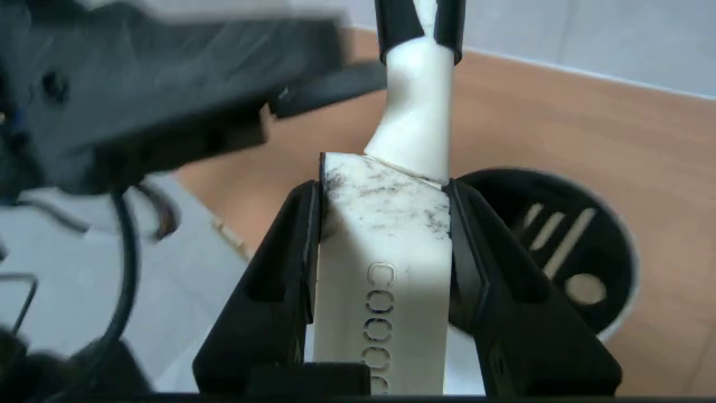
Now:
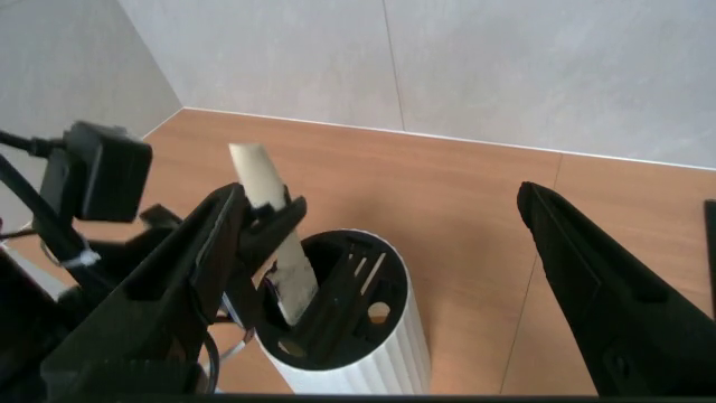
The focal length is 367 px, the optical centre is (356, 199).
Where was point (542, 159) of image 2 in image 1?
out of view
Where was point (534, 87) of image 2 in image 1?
out of view
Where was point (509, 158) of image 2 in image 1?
[706, 114]
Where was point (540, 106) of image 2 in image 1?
out of view
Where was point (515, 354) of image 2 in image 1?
[695, 365]
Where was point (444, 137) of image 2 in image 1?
[610, 77]
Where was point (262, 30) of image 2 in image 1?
out of view
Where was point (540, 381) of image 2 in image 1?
out of view
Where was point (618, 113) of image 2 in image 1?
out of view
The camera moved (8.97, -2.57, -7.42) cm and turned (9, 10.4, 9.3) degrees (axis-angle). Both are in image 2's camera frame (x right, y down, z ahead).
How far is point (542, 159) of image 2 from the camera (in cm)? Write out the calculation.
Same point in image 1: out of view, so can't triangulate
Estimated depth ≈ 67.4 cm
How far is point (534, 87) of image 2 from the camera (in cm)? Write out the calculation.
Same point in image 1: out of view, so can't triangulate
Estimated depth ≈ 60.5 cm
